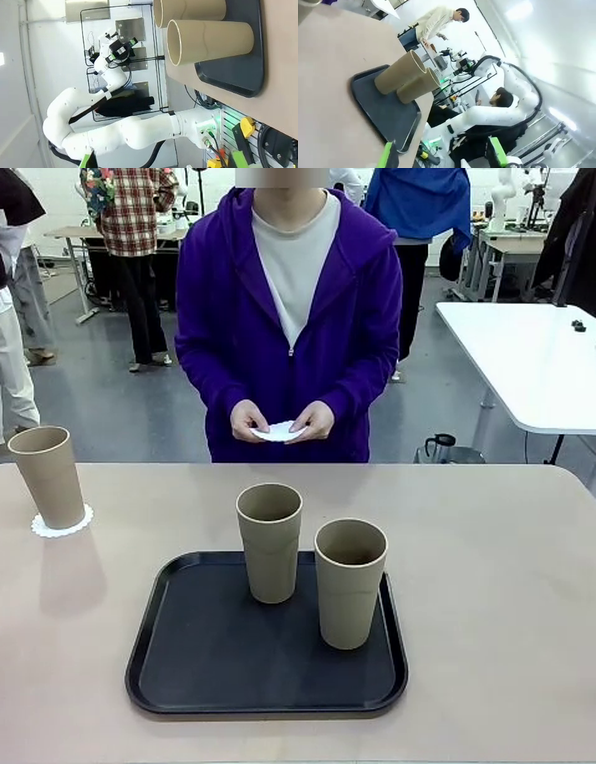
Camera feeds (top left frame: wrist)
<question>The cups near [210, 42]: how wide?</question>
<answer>Approximately 0.073 m.</answer>
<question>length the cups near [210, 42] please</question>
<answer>I'd say 0.175 m.</answer>
